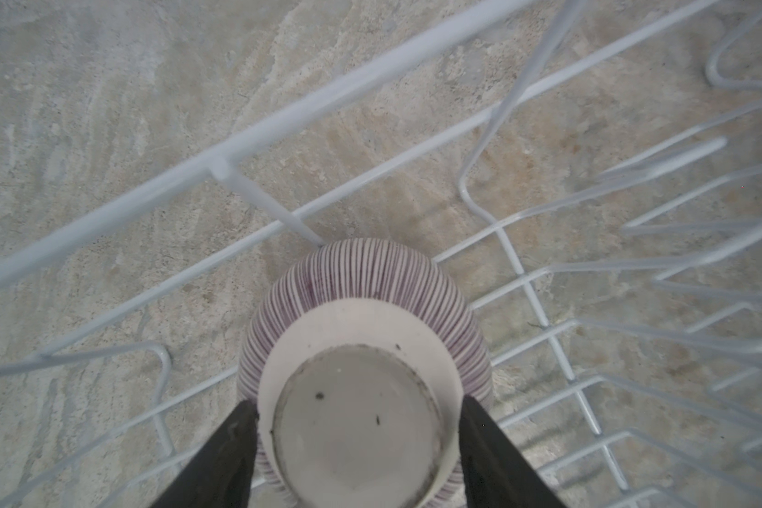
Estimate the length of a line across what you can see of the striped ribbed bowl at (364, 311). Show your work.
True size ~ 8.3 cm
Edges: (238, 373), (490, 373)
Size in pixels = 490 - 238 = 252 px
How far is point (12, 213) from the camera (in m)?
0.188
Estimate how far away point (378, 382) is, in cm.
7.9
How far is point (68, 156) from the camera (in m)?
0.187
